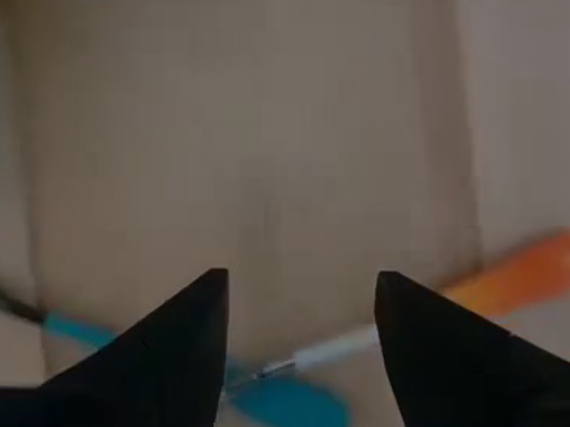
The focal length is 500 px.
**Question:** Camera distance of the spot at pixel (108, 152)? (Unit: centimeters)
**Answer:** 15.3 cm

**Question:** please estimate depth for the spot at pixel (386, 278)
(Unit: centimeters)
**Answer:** 10.3 cm

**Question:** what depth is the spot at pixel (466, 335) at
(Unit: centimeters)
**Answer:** 7.5 cm

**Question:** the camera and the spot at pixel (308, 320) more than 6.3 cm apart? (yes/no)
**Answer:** yes

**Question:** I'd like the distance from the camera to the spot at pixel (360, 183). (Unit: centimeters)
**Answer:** 15.7 cm

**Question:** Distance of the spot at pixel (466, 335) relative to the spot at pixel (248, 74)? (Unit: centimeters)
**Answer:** 10.8 cm

